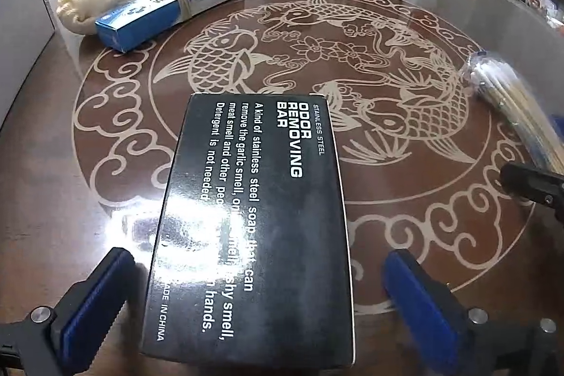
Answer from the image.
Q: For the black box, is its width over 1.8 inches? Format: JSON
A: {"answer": true}
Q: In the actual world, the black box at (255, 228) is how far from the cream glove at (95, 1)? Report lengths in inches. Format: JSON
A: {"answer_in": 8.3}
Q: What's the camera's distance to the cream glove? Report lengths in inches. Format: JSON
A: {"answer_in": 7.0}
